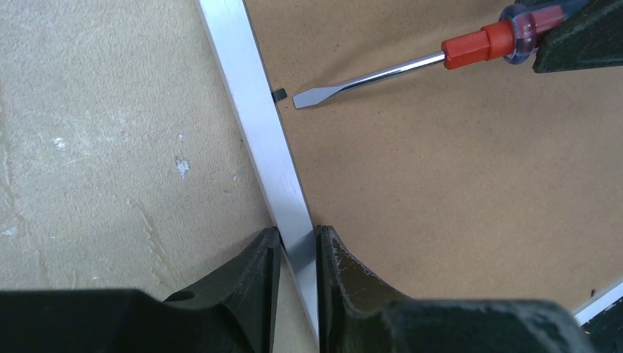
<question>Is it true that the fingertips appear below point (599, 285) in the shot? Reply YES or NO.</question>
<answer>NO.</answer>
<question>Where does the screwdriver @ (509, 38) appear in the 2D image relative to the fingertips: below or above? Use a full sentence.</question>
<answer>In the 2D image, the screwdriver @ (509, 38) is above the fingertips.</answer>
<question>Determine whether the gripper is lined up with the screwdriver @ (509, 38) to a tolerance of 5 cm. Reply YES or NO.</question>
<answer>NO</answer>
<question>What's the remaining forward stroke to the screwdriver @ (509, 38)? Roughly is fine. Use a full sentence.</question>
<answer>Along where the gripper points, the separation between its tips and the screwdriver @ (509, 38) is 3 cm.</answer>
